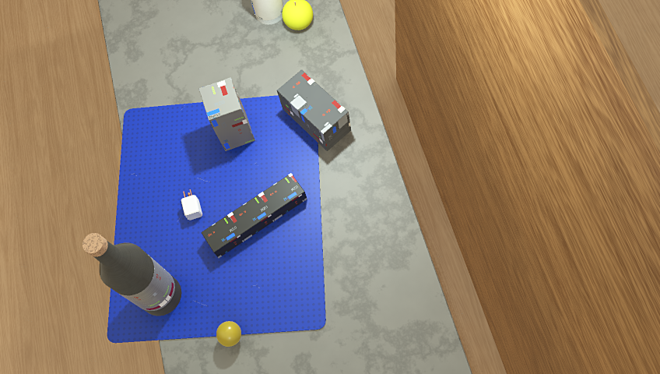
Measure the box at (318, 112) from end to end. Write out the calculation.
Physical size ≈ 14.8 cm
Edges: (286, 82), (343, 136)
Apparent size = √((343 - 286)² + (136 - 82)²) = 79 px
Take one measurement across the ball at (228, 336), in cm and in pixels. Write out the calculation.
Physical size ≈ 4.1 cm
Edges: (228, 321), (228, 346)
Apparent size = 346 - 321 = 25 px
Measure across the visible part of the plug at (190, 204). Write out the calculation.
Physical size ≈ 4.8 cm
Edges: (188, 193), (194, 218)
Apparent size = √((194 - 188)² + (218 - 193)²) = 26 px
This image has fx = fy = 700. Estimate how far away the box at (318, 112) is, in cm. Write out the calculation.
Depth = focal length × physical size / apparent size = 700 × 14.8 / 79 = 131.1 cm
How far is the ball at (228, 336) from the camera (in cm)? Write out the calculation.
Depth = focal length × physical size / apparent size = 700 × 4.1 / 25 = 114.8 cm
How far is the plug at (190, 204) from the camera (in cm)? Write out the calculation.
Depth = focal length × physical size / apparent size = 700 × 4.8 / 26 = 129.2 cm
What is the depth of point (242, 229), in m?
1.255
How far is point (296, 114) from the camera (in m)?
1.330
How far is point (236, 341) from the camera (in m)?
1.191
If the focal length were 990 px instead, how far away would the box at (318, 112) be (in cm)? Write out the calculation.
Depth = focal length × physical size / apparent size = 990 × 14.8 / 79 = 185.5 cm
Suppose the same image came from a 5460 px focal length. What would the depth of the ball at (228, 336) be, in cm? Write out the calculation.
Depth = focal length × physical size / apparent size = 5460 × 4.1 / 25 = 895.4 cm
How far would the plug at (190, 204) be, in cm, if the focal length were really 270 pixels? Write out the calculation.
Depth = focal length × physical size / apparent size = 270 × 4.8 / 26 = 49.8 cm
